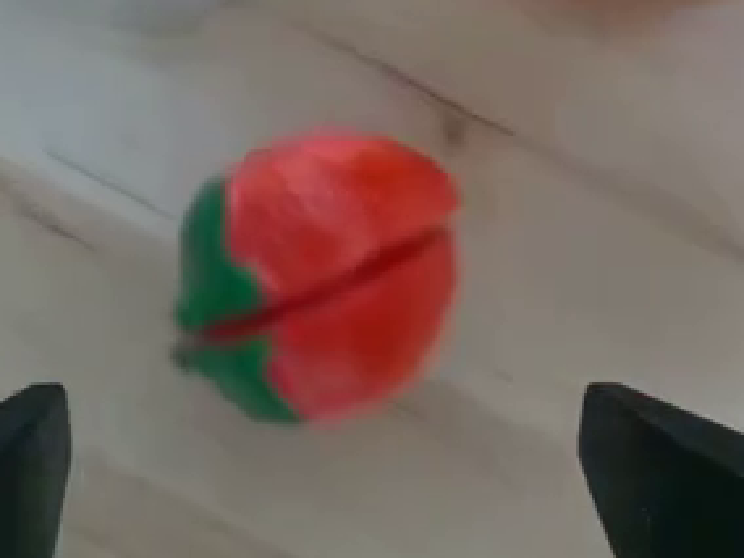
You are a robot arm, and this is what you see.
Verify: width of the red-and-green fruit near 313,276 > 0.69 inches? yes
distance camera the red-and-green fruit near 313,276 Around 11.6 centimetres.
